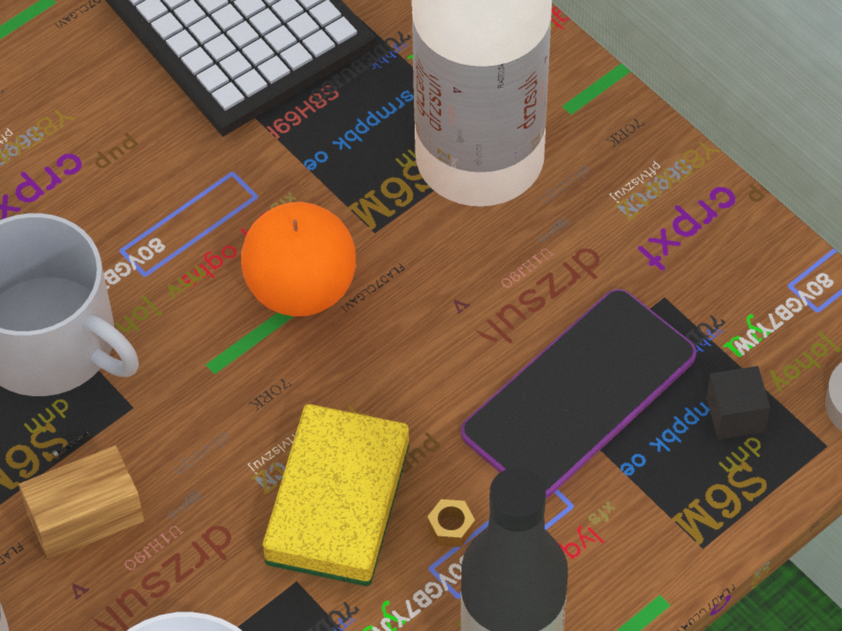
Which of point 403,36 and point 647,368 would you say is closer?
point 647,368

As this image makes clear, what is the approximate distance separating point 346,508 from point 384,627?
7.7 cm

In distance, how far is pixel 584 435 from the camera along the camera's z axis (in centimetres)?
167.3

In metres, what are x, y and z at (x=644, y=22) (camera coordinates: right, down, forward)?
(0.177, -0.233, 2.094)

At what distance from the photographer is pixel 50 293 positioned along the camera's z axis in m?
1.740

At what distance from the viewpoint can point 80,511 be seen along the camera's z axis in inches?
63.54

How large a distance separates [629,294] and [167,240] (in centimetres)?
31.0

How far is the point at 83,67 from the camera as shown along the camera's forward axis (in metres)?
1.843

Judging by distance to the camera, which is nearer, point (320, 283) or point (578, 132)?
point (320, 283)

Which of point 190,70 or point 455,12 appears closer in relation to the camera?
point 455,12

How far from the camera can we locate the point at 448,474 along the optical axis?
1669mm

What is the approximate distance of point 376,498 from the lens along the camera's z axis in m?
1.631

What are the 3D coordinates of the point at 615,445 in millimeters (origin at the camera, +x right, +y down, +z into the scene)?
(124, 83, 1679)

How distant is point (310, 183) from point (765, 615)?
33.66 inches

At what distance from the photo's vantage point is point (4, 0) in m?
1.875

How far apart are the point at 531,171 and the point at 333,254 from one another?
16.5 cm

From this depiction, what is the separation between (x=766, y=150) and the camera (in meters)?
2.060
